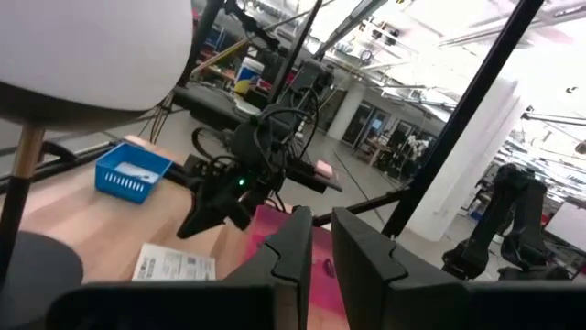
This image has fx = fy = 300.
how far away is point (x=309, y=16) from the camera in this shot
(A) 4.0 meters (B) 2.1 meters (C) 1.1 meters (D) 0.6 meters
C
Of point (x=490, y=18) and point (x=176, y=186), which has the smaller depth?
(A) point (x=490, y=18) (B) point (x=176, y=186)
B
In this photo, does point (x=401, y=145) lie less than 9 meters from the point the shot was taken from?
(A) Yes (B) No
A
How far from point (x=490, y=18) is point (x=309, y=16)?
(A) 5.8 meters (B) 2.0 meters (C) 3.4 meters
C
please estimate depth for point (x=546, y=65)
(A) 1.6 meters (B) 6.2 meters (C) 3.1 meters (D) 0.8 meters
C
